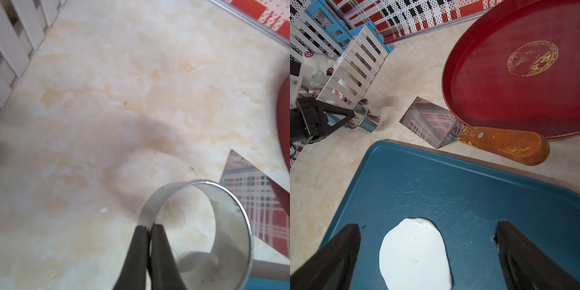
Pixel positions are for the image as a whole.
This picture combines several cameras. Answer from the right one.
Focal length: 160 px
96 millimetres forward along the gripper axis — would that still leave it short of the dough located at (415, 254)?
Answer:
No.
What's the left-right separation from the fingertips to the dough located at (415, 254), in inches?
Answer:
Best guess: 0.6 inches to the left.
